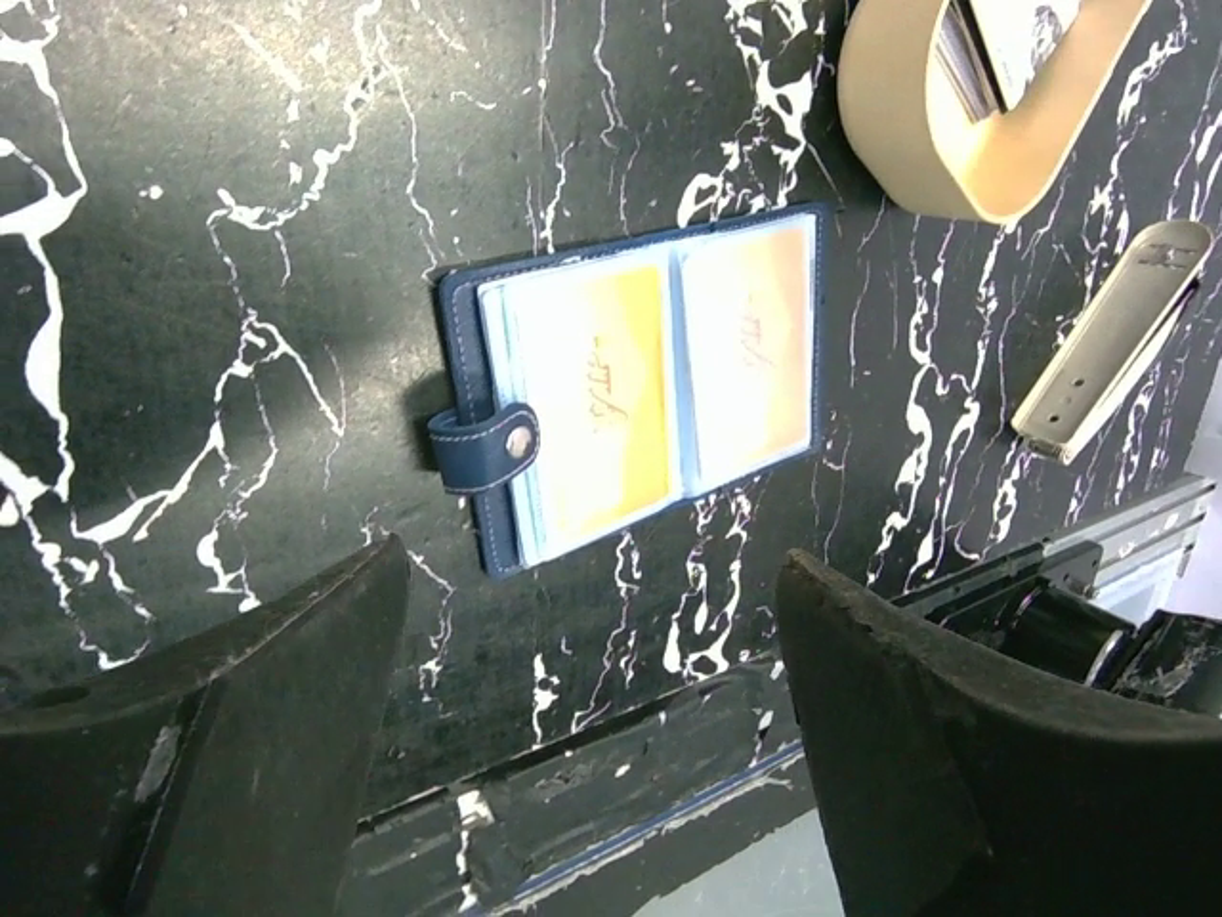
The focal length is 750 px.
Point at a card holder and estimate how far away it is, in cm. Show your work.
Position in the image: (634, 373)
Endpoints: (613, 243), (662, 506)
Span in pixels = √((662 - 613)² + (506 - 243)²) = 268 px
Actual span ≈ 9.5 cm
Distance = focal length · actual span / span in pixels = 750 · 9.5 / 268 = 26.6 cm
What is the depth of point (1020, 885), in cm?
6.6
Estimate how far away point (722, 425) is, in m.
0.280
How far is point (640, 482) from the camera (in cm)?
26.6
